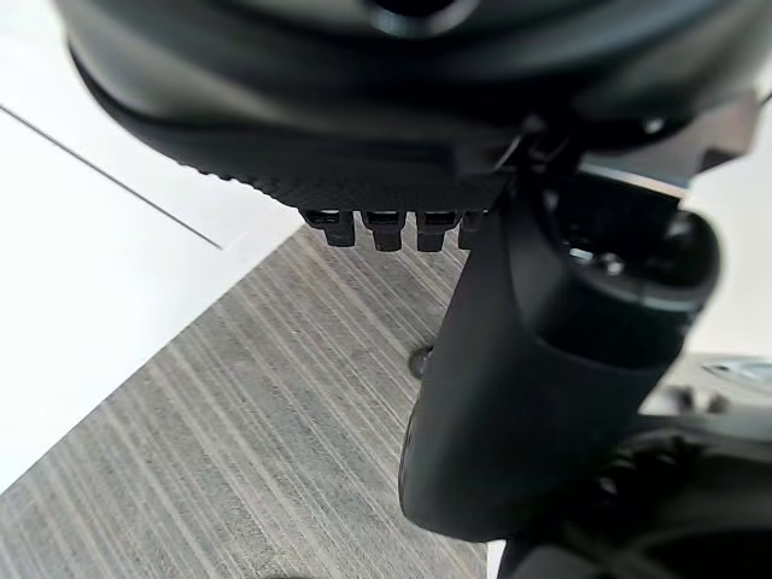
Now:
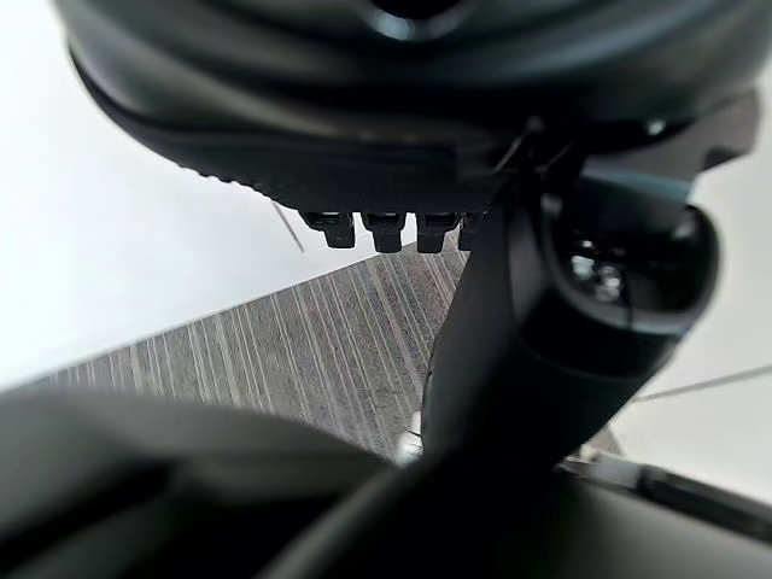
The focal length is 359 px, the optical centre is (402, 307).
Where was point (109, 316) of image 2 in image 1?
[63, 387]
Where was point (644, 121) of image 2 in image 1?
on the gripper
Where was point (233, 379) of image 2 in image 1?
[211, 399]
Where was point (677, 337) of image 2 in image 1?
on the gripper
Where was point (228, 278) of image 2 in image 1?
[159, 305]
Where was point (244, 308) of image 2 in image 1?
[194, 328]
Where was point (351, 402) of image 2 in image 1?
[332, 376]
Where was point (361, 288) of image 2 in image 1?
[300, 265]
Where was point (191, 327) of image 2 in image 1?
[151, 366]
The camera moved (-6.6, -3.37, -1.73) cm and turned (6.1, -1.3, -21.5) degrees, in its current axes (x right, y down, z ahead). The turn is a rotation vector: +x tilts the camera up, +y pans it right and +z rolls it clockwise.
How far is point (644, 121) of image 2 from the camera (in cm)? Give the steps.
Same point in image 1: it moves with the camera, so can't triangulate
Depth by eye: about 4.7 cm
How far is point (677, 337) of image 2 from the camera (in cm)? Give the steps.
Same point in image 1: it moves with the camera, so can't triangulate
Depth by eye: about 4.9 cm
